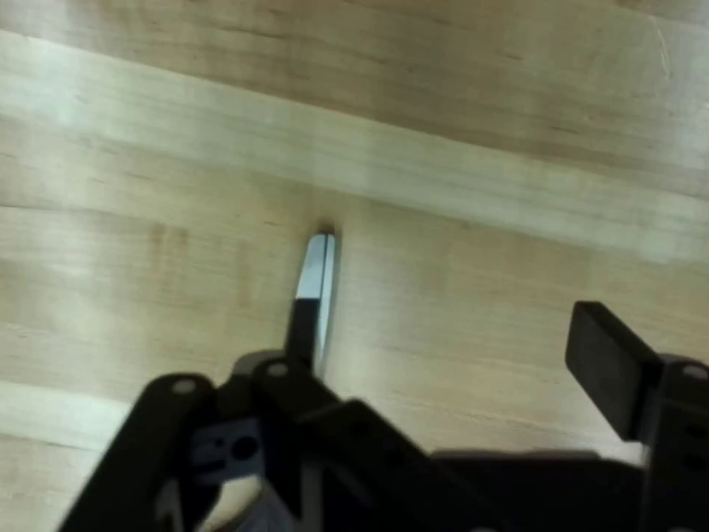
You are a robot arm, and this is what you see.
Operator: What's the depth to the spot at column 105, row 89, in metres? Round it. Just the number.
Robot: 0.18
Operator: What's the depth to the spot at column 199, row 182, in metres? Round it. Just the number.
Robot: 0.19
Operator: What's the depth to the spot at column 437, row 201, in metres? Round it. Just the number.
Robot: 0.20
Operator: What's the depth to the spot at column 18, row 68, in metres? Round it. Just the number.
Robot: 0.18
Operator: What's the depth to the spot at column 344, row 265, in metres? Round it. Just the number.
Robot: 0.20
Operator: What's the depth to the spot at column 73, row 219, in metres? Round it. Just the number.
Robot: 0.19
